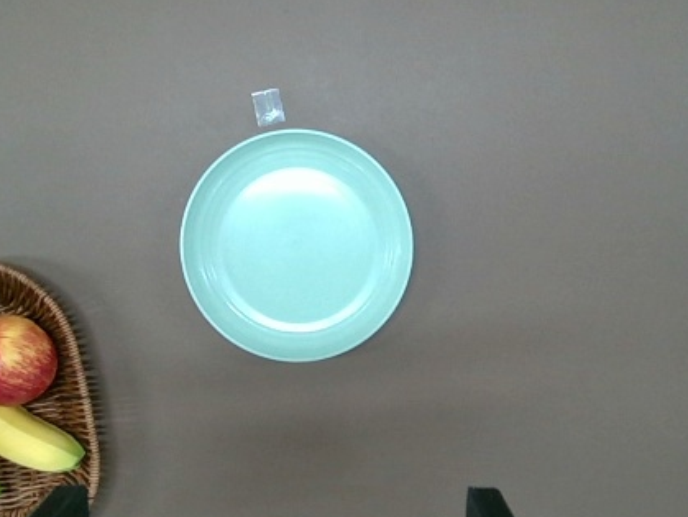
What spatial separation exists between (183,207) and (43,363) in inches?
6.86

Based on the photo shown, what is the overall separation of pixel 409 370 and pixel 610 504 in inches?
8.73

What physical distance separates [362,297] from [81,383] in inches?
9.88

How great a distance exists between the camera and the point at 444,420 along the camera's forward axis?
57.5 cm

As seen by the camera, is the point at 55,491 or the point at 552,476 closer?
the point at 55,491

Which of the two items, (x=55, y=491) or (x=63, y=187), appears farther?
(x=63, y=187)

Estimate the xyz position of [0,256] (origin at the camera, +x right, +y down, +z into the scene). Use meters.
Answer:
(-0.309, -0.001, 0.558)

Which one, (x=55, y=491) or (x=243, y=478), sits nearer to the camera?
(x=55, y=491)

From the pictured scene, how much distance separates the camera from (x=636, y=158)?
561mm

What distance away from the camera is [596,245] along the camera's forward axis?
566 millimetres

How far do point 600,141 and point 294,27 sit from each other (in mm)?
283

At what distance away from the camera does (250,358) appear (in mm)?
568

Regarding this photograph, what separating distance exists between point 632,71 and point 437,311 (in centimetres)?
26.7

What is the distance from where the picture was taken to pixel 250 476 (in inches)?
22.69

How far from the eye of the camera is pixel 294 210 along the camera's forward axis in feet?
1.822

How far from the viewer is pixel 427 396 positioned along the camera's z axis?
0.573m

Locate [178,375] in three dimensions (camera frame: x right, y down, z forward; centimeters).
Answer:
(-15.0, 10.5, 56.8)

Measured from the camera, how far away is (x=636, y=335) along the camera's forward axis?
573mm

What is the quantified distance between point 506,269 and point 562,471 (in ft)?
0.629

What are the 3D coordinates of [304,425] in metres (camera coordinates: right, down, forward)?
(-0.036, 0.151, 0.574)

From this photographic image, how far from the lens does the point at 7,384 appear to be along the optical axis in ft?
1.617
